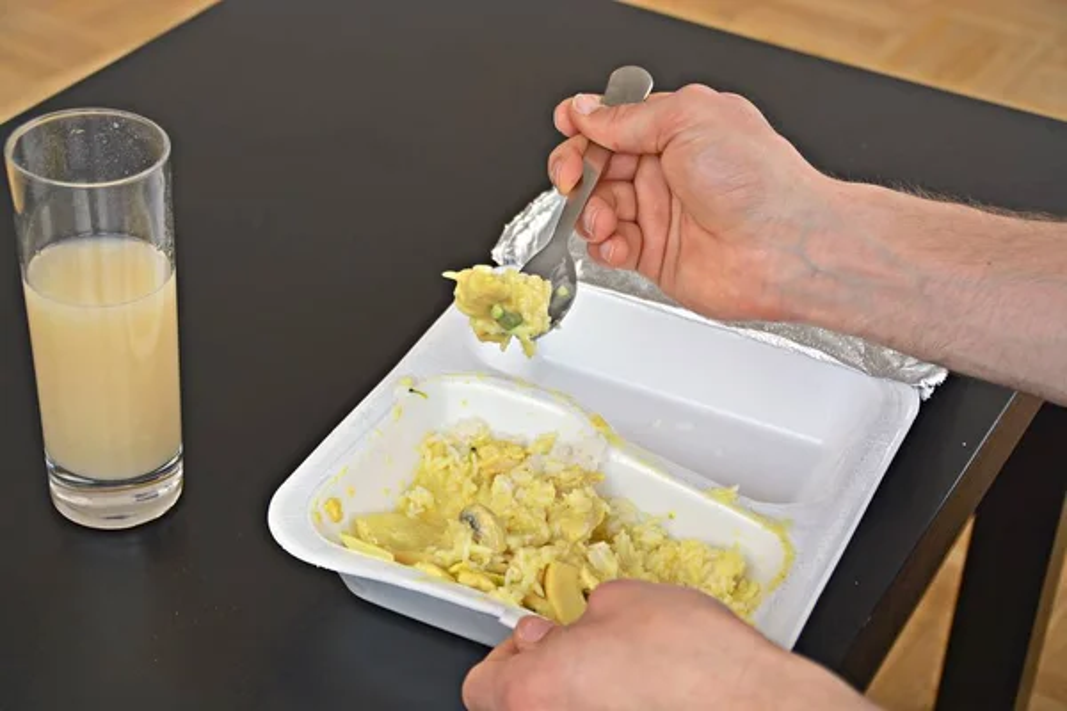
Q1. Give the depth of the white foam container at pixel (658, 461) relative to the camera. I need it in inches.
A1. Around 34.4 inches

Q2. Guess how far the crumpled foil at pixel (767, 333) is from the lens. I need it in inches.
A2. Around 38.0 inches

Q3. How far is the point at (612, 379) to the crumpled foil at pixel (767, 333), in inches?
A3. Around 2.6 inches

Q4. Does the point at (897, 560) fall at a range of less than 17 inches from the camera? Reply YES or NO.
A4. NO

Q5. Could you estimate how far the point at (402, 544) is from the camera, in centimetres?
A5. Around 83.5 centimetres

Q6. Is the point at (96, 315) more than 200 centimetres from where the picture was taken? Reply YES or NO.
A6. NO

